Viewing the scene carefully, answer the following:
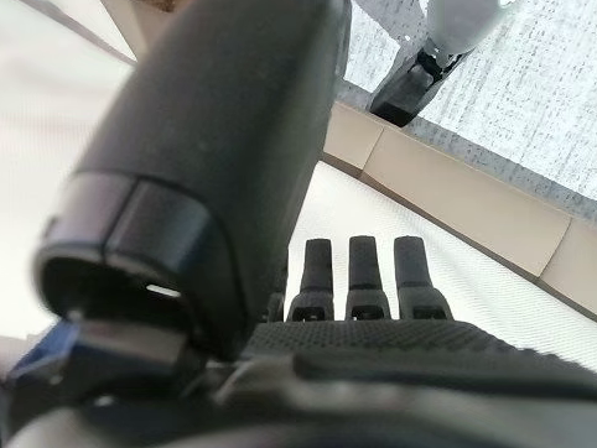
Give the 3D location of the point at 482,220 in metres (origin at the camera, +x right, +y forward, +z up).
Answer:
(0.205, 0.414, 0.004)

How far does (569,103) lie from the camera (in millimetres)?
605

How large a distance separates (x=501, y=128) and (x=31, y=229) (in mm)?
674

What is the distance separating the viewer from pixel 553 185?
639mm

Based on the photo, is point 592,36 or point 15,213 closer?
point 15,213

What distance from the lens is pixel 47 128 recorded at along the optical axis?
0.391m

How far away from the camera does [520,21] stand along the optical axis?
59.2 cm

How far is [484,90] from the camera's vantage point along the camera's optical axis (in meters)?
0.626

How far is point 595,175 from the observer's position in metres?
0.622

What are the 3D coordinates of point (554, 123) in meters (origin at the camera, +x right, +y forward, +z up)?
(0.423, 0.615, 0.167)

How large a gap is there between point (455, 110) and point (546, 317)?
40.1 cm

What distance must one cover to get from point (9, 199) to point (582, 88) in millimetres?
787

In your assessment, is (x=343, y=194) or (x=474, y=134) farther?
(x=474, y=134)

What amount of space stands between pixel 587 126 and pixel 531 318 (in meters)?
0.434

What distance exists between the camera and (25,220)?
0.346 meters

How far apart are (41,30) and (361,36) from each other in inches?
18.00

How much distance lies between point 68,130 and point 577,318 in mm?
557

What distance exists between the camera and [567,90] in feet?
1.971

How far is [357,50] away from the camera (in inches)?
25.22

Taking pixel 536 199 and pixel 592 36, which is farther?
pixel 592 36

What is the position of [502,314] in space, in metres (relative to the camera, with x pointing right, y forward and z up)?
(0.190, 0.346, -0.085)
